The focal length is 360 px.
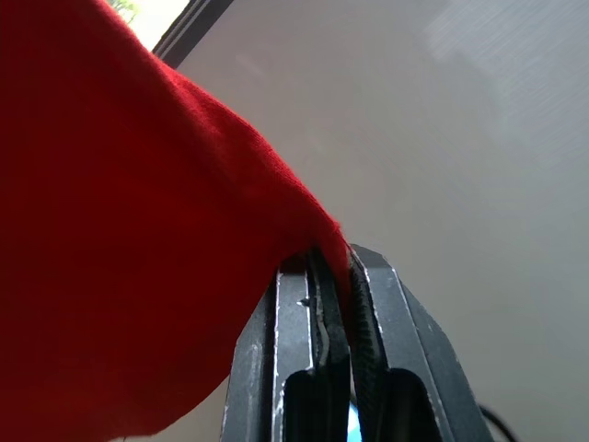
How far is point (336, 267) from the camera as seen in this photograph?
0.269 feet

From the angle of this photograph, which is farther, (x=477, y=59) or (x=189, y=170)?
(x=477, y=59)

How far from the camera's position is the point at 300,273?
0.254ft

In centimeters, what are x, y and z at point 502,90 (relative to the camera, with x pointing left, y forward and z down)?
(-28.4, 48.6, -17.5)

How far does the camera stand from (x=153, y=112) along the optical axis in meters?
0.080

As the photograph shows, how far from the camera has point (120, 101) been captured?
0.080 m

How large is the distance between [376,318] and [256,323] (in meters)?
0.023

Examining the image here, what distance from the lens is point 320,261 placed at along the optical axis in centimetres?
8.2

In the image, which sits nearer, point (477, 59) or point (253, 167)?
point (253, 167)

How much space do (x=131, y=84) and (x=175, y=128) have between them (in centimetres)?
1.3

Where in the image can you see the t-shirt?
(121, 239)

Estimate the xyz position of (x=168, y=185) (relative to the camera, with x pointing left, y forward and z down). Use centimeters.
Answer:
(3.3, 9.4, -0.9)

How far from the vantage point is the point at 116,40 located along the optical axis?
7.1 centimetres

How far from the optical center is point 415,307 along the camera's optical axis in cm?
7.1

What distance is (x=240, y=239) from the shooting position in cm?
9.9

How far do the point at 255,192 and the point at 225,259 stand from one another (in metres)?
0.027

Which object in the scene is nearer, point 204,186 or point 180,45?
point 204,186

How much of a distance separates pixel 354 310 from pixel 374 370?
0.015m
